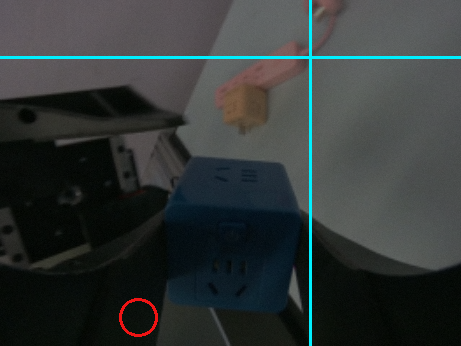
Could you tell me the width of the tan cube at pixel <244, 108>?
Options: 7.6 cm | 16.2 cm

7.6 cm

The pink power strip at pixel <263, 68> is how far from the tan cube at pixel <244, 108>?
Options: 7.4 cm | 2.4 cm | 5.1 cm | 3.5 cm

7.4 cm

